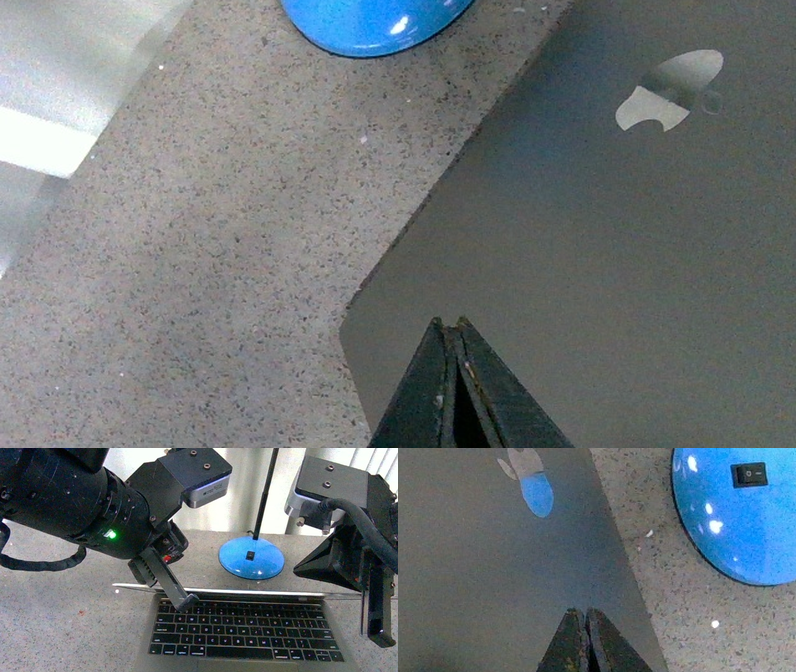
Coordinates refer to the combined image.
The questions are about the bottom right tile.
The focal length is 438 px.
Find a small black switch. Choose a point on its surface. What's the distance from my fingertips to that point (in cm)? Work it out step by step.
Where the fingertips would meet: pixel (570, 622), depth ≈ 10.0 cm
Small black switch: pixel (750, 474), depth ≈ 27.1 cm
Ahead = object depth - fingertip depth = 27.1 - 10.0 = 17.1 cm
Right of the fingertips ≈ 12.5 cm
Down from the fingertips ≈ -5.4 cm
Straight-line distance = √(ahead² + right² + down²) = √(17.1² + 12.5² + (-5.4)²) = 21.9 cm
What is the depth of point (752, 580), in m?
0.290
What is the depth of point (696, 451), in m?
0.288
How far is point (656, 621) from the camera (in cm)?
27.0
